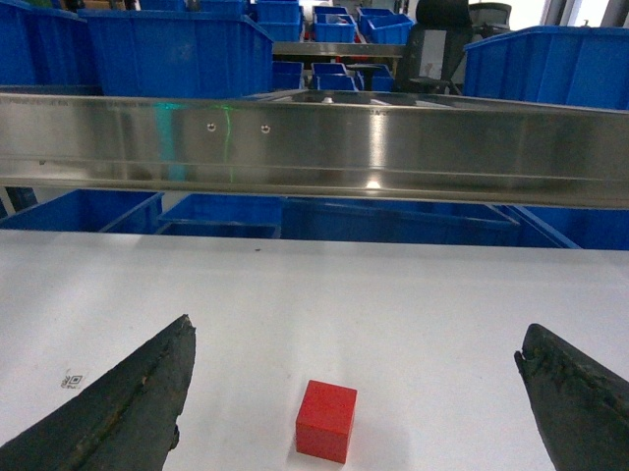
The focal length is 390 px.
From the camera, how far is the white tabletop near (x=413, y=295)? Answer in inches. Close to 16.6 in.
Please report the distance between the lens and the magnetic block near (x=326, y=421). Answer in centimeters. It's about 24.8 cm away.
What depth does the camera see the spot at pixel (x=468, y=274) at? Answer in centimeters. 46.3 cm from the camera.
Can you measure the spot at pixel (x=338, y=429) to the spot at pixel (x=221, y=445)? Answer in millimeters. ~89 mm
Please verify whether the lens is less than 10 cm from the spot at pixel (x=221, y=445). no
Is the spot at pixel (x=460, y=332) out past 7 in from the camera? yes
